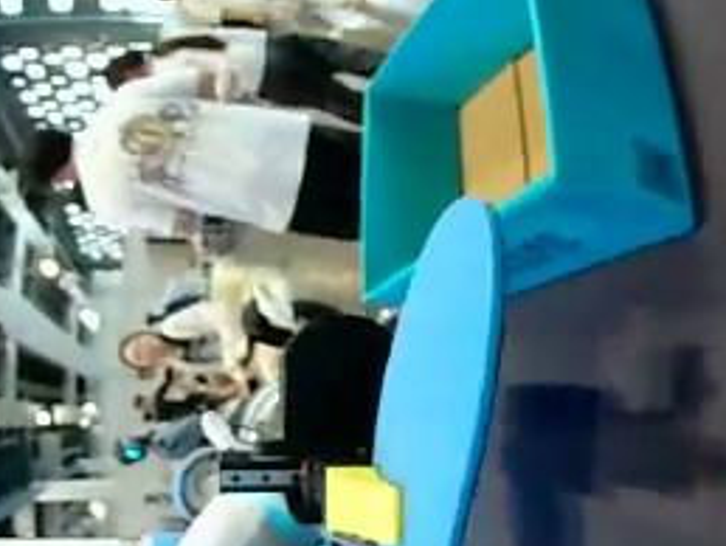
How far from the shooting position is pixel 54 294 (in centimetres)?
687.4

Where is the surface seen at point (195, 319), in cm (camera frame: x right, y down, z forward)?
(-81.7, 19.7, 282.8)

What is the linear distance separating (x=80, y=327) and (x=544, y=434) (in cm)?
737.5

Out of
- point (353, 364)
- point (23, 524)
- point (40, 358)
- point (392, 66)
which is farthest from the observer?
point (40, 358)

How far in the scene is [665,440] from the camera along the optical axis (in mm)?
408

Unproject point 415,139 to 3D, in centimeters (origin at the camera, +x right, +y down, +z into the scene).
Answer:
(6.4, -17.9, 77.1)

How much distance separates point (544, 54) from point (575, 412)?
0.325 metres

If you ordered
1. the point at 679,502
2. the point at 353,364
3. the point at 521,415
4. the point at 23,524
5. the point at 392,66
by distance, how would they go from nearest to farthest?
the point at 353,364 → the point at 679,502 → the point at 521,415 → the point at 392,66 → the point at 23,524

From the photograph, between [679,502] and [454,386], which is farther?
[679,502]

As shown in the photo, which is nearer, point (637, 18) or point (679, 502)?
point (679, 502)

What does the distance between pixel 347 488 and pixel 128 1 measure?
23.835 feet

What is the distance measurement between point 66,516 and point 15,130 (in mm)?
5016

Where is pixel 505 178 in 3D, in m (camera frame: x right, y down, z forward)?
(0.161, -0.115, 0.680)

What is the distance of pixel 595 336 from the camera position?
509 mm

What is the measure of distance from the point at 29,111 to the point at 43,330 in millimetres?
2908

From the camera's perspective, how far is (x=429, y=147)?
775 millimetres

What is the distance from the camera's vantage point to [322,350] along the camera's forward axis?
31.4 cm

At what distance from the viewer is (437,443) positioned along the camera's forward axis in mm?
184

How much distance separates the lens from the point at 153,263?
22.056ft

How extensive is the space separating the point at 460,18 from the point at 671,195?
0.330m

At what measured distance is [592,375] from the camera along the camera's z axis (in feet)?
1.652

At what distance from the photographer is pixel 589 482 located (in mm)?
485
